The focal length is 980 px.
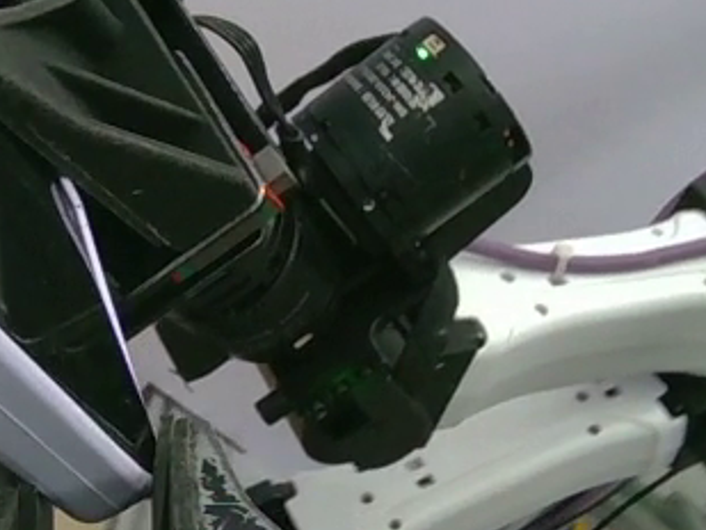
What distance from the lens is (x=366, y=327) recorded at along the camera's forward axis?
1.083ft

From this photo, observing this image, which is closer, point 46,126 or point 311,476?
point 46,126

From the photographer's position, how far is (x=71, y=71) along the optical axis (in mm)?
184

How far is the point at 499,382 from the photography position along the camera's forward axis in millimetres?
404

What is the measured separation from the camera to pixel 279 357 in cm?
33.5

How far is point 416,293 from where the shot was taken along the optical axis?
0.334 metres

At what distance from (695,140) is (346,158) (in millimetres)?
476

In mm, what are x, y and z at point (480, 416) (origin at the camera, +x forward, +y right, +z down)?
(507, 60, 75)

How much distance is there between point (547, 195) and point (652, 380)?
24.1 cm

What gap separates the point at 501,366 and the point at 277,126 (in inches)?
5.58

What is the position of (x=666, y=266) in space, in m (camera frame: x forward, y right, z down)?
(0.462, 0.133, 0.001)

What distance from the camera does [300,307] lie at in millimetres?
312

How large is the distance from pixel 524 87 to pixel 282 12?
170 mm

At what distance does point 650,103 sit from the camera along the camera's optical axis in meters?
0.705

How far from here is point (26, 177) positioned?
15.8cm

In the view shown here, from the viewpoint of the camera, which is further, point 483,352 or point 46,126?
point 483,352

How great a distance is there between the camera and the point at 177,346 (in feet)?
1.051

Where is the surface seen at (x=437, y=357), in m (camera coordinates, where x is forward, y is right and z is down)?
(0.360, 0.028, 0.033)

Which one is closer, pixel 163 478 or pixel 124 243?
pixel 163 478

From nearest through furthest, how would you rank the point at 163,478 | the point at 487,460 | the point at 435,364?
the point at 163,478 → the point at 435,364 → the point at 487,460

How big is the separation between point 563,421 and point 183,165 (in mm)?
354

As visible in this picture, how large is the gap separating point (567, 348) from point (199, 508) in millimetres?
331

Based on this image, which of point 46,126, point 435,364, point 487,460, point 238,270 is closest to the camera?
point 46,126
